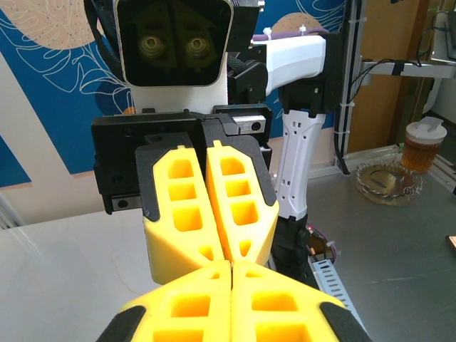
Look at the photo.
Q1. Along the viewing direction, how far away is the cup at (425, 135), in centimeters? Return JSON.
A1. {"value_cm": 72.0}

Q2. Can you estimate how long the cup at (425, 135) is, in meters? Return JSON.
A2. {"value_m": 0.148}

